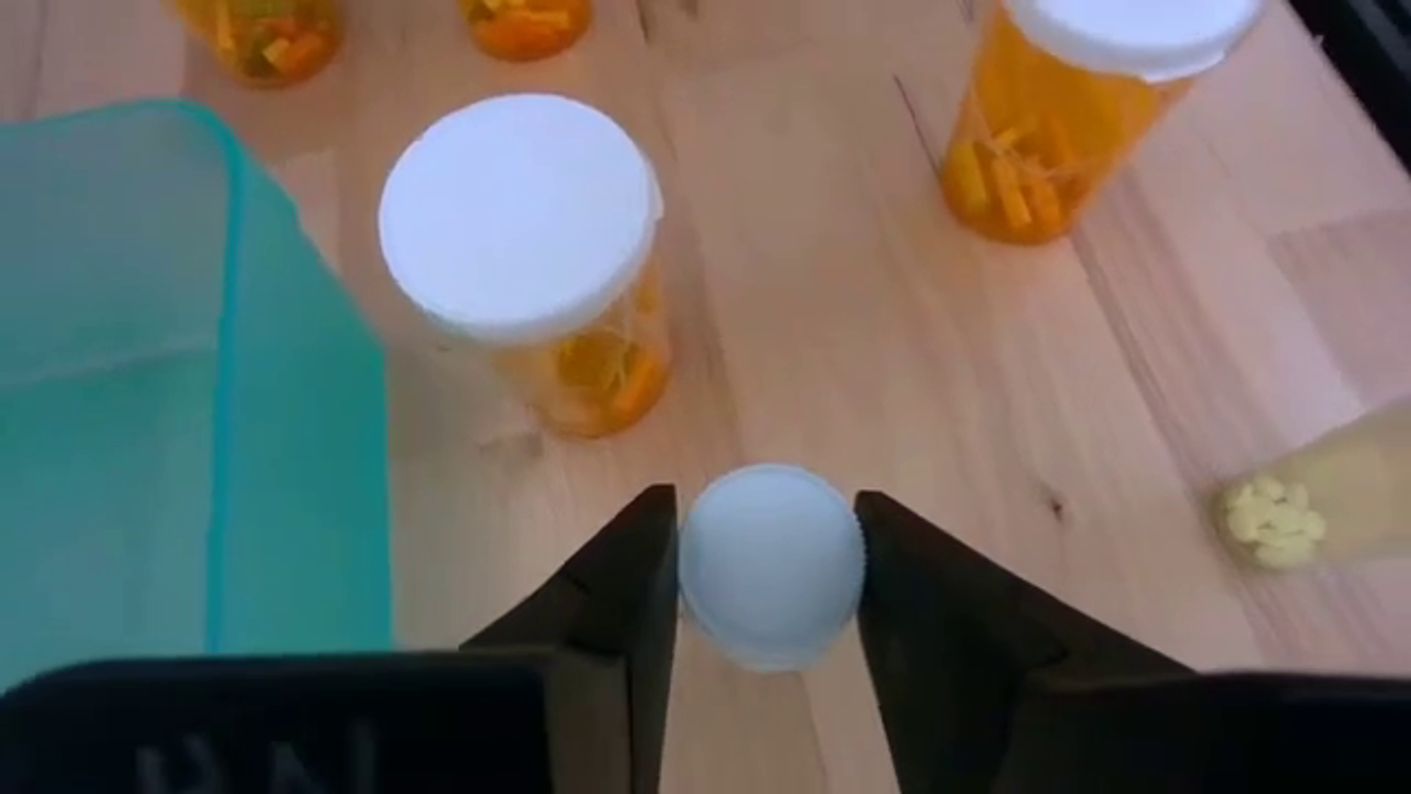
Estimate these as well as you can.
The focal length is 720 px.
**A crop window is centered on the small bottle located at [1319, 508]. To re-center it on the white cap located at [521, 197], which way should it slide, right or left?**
Left

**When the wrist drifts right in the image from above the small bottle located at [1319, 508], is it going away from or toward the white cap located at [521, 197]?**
Away from

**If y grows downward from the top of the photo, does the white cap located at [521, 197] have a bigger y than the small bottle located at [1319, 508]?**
No

